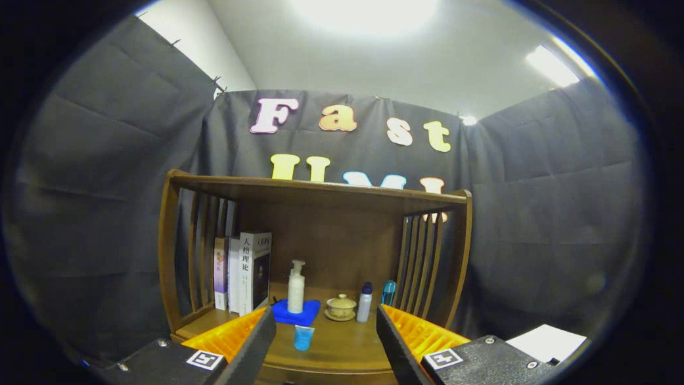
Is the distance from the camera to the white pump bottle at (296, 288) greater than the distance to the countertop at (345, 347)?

yes

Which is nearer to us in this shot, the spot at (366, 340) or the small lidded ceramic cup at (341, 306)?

the spot at (366, 340)

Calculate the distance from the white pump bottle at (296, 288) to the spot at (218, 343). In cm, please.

48.7 cm

